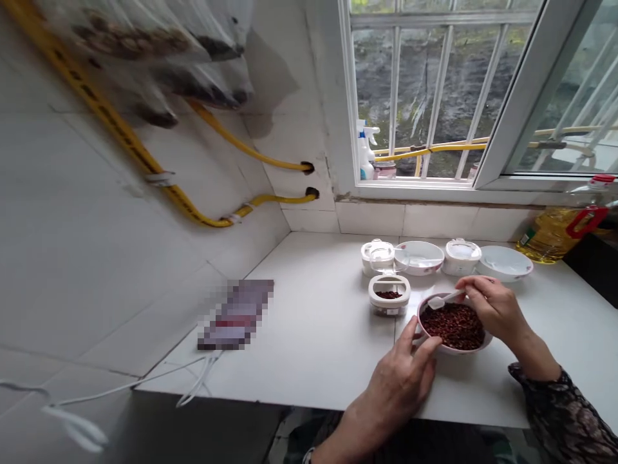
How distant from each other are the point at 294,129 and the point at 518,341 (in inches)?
24.78

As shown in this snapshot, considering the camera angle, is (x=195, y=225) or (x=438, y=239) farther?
(x=438, y=239)

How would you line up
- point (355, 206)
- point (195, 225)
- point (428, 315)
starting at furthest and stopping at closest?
point (355, 206)
point (195, 225)
point (428, 315)

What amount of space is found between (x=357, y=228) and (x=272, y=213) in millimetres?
241

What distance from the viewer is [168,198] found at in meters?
0.39

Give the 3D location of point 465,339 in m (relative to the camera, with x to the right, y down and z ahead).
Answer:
(0.232, 0.224, 0.251)

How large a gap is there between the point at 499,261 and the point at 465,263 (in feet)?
0.48

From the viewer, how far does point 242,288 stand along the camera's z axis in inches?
20.99

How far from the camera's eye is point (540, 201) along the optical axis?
0.36 metres

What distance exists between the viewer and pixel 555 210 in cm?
31.0

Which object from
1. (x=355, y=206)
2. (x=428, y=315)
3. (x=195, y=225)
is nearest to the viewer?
(x=428, y=315)

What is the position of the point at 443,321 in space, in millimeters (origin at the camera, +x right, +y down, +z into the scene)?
(227, 211, 297)

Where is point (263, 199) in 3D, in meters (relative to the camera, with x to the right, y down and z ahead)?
(-0.102, -0.107, 0.574)

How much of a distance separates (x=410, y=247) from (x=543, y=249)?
359 mm

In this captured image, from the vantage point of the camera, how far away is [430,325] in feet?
0.99

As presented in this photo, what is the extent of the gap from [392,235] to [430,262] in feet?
0.57

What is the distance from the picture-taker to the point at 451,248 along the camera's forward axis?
380 mm

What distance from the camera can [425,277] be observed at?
1.421 feet

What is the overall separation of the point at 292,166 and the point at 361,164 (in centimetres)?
18.9

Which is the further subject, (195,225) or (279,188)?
(279,188)

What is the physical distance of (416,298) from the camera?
39.2cm

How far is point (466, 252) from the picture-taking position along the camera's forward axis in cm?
35.6
